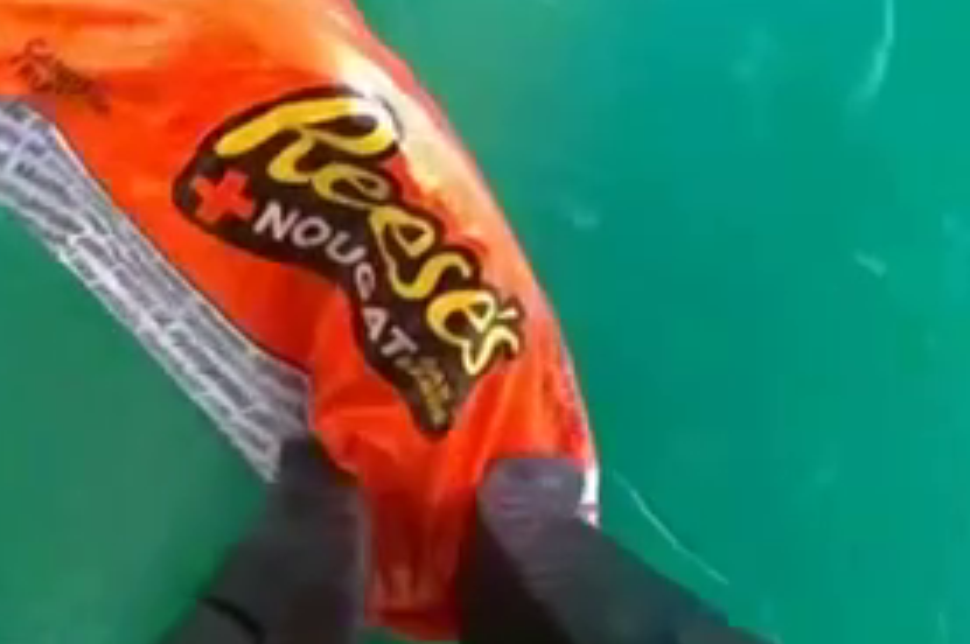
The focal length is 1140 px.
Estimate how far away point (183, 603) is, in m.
0.104
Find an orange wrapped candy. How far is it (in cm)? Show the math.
Location: (232, 211)
Edge pixels: (128, 321), (395, 59)
Size in pixels = sqrt((395 - 128)^2 + (321 - 59)^2) = 374 px
Physical size: about 3.4 cm
Depth = focal length * physical size / size in pixels = 1140 * 3.4 / 374 = 10.4 cm
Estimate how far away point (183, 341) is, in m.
0.104
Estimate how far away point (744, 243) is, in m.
0.112
